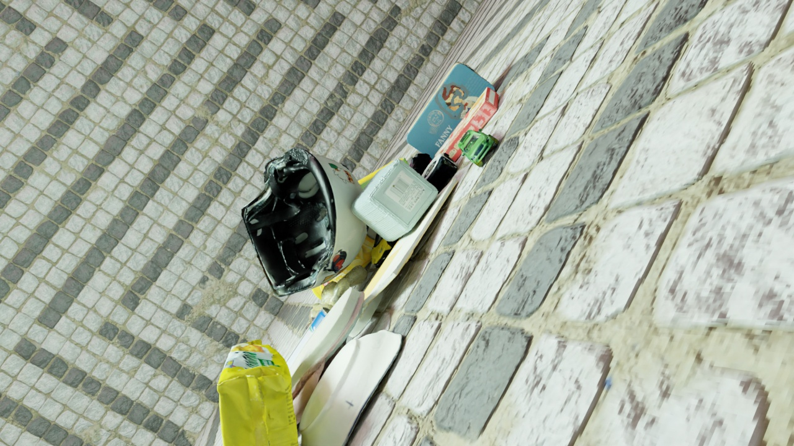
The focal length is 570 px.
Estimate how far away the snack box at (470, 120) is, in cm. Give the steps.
Edge pixels: (496, 92), (448, 155)
Actual span ≈ 12.9 cm
Span in pixels = √((496 − 448)² + (155 − 92)²) = 79 px
Depth = focal length × actual span / span in pixels = 570 × 12.9 / 79 = 93.1 cm
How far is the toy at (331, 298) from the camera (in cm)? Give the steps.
Edge pixels: (309, 326), (368, 274)
Actual span ≈ 13.7 cm
Span in pixels = √((368 − 309)² + (326 − 274)²) = 79 px
Depth = focal length × actual span / span in pixels = 570 × 13.7 / 79 = 98.8 cm
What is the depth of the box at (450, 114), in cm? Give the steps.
Edge pixels: (476, 72), (412, 146)
Actual span ≈ 17.6 cm
Span in pixels = √((476 − 412)² + (146 − 72)²) = 98 px
Depth = focal length × actual span / span in pixels = 570 × 17.6 / 98 = 102.4 cm
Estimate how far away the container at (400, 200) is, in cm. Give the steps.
Edge pixels: (418, 173), (370, 228)
Actual span ≈ 10.8 cm
Span in pixels = √((418 − 370)² + (228 − 173)²) = 73 px
Depth = focal length × actual span / span in pixels = 570 × 10.8 / 73 = 84.3 cm
